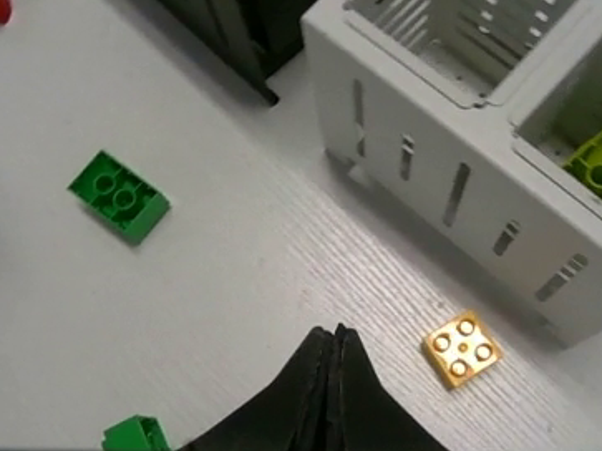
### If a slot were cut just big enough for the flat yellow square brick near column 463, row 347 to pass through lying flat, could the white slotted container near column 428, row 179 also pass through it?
no

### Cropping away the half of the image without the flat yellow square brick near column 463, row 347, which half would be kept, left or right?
right

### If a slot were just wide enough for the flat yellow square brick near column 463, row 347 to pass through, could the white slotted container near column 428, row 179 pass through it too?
no

